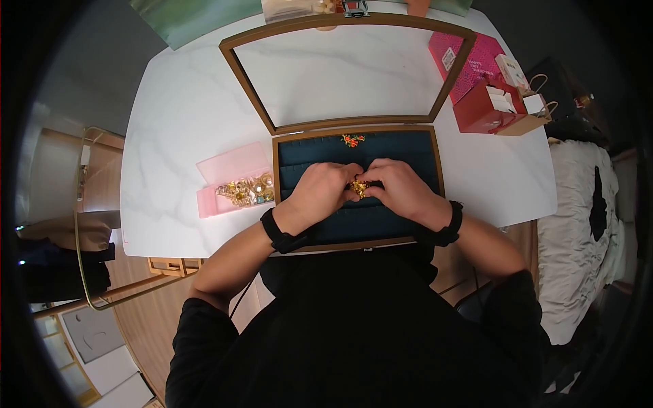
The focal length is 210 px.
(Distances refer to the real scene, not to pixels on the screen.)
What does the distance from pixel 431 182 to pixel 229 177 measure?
0.449 metres

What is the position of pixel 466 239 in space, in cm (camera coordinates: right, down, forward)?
(22.1, 4.9, 29.3)

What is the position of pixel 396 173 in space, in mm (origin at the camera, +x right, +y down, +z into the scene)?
(100, -59, 316)

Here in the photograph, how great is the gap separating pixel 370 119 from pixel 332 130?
0.265 feet

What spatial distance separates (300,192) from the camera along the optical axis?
1.101 feet

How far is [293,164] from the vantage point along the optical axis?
0.424m

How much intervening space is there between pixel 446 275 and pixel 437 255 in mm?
148

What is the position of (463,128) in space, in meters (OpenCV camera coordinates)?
(0.315, -0.199, 0.407)

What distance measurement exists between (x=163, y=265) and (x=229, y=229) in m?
1.188

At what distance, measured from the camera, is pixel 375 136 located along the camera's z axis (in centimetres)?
41.4

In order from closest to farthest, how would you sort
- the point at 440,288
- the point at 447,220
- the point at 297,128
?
the point at 447,220 < the point at 297,128 < the point at 440,288

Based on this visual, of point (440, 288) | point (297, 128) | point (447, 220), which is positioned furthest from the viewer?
point (440, 288)

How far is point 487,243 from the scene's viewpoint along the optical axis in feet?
0.893

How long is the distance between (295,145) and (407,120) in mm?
245

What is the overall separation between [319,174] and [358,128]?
0.158 meters

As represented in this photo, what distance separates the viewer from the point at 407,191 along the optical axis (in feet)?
1.023

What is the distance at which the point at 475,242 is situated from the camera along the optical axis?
0.930 ft

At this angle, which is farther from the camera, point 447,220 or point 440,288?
point 440,288

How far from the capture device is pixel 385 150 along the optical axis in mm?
409

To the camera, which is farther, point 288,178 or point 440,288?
point 440,288

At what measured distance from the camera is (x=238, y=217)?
442 millimetres

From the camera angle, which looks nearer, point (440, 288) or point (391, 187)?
point (391, 187)

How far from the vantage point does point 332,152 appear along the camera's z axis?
0.419m
